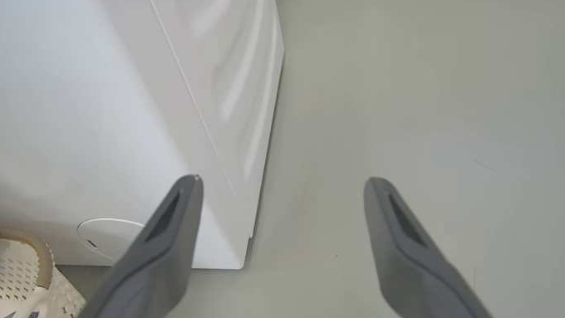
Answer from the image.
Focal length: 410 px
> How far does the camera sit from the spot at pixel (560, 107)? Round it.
approx. 0.52 m
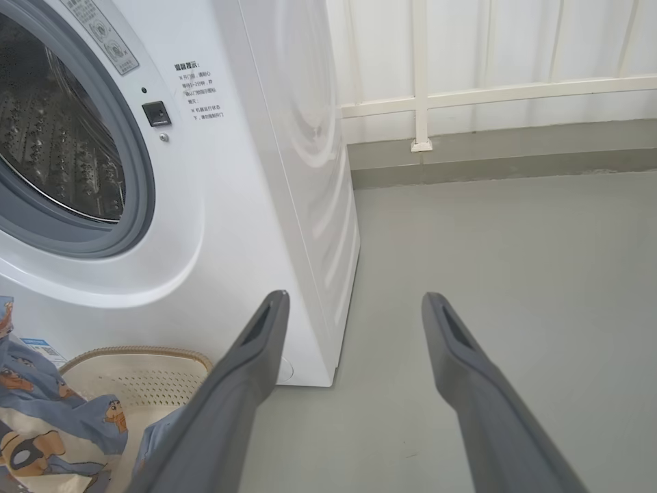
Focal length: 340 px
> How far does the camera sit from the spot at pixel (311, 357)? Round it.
approx. 0.49 m
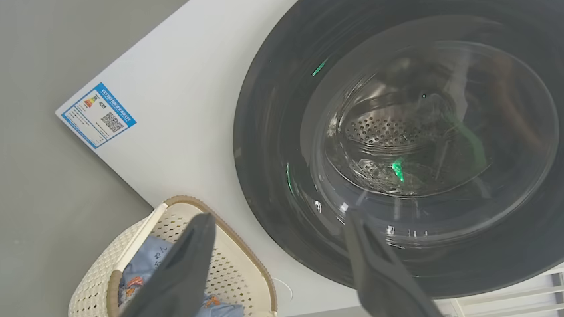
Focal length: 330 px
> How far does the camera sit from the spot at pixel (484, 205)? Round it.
approx. 0.45 m
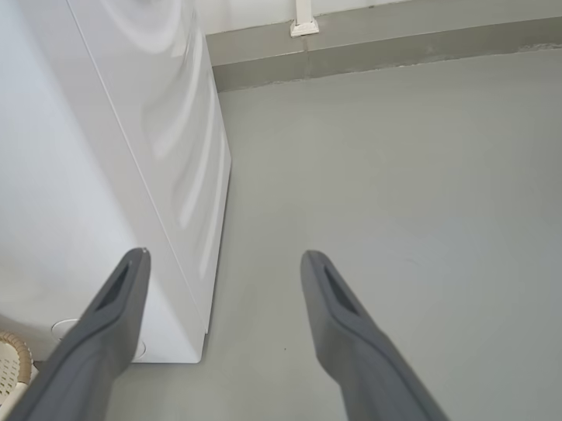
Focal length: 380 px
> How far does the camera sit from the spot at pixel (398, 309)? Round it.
approx. 0.49 m
